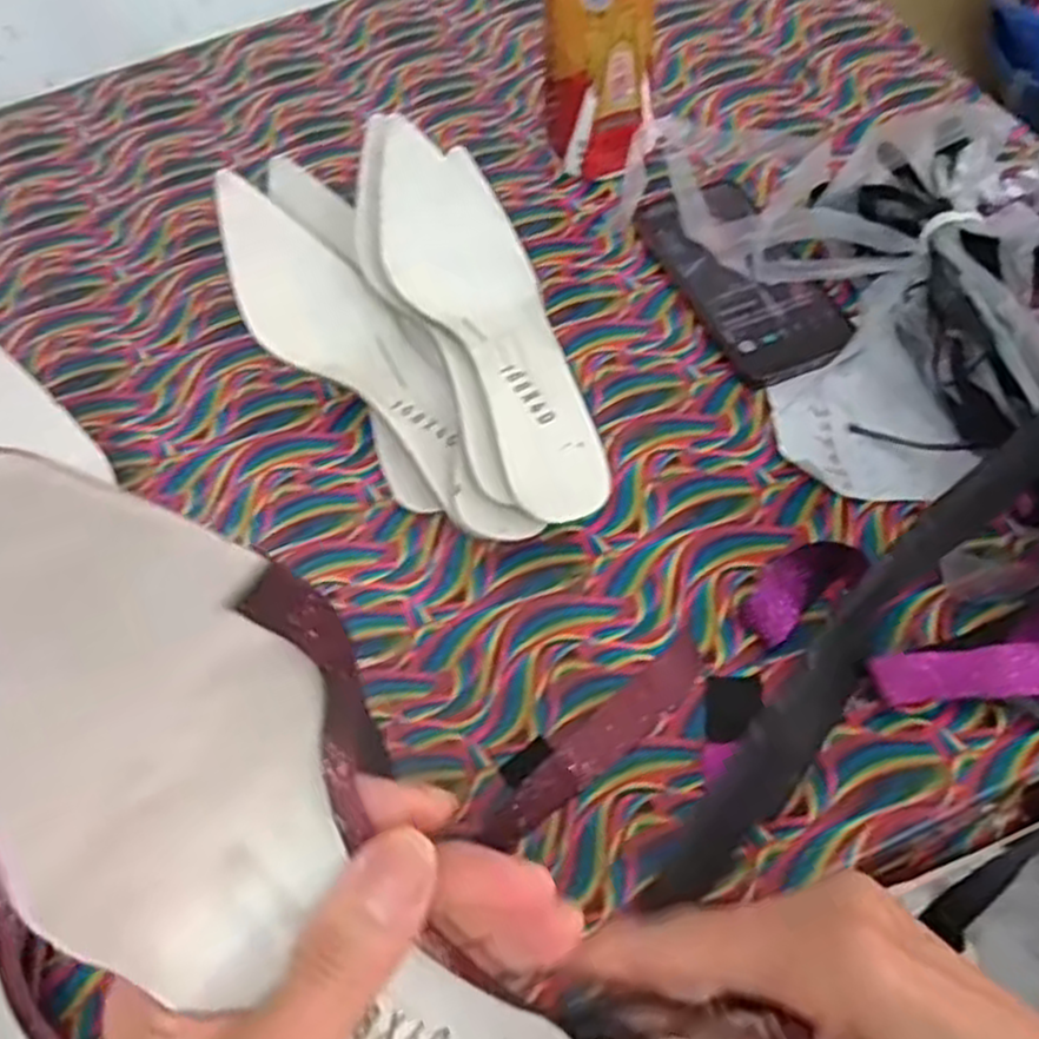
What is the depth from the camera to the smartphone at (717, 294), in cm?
56.7
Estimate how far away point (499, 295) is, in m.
0.492
